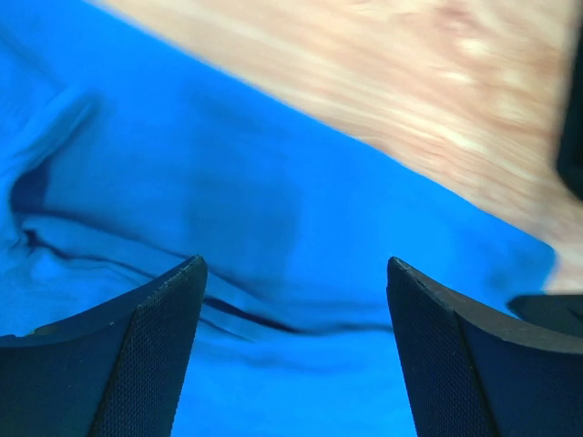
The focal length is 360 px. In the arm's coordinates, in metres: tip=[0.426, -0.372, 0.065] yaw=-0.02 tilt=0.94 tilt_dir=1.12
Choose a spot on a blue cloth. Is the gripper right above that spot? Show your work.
Blue cloth: pixel (144, 161)
Where the gripper would land: (257, 257)
Error right in the picture ≈ -0.054 m
Error up in the picture ≈ 0.045 m
Picture right, in the arm's axes = (cos(yaw), sin(yaw)) = (cos(-0.02), sin(-0.02)) = (1.000, -0.020)
Picture up, in the arm's axes = (-sin(yaw), cos(yaw)) = (0.020, 1.000)
Move = error right · picture right + error up · picture up = -0.054 · (1.000, -0.020) + 0.045 · (0.020, 1.000) = (-0.053, 0.046) m
Goal = tip + move = (0.426, -0.372) + (-0.053, 0.046) = (0.373, -0.326) m
Length of the move = √((-0.053)² + 0.046²) = 0.070 m
Lined up (within 0.02 m)? 0.070 ≥ 0.02, so no
